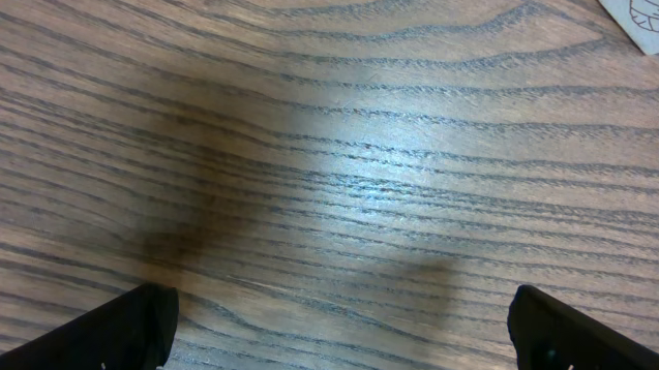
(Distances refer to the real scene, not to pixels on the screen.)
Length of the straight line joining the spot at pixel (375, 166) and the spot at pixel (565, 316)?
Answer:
It's about 65 millimetres.
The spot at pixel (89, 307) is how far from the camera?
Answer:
Around 106 millimetres.
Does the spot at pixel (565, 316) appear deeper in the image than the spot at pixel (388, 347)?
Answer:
No
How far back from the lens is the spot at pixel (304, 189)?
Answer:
Approximately 111 millimetres.
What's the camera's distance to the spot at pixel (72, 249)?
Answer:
The depth is 104 millimetres.
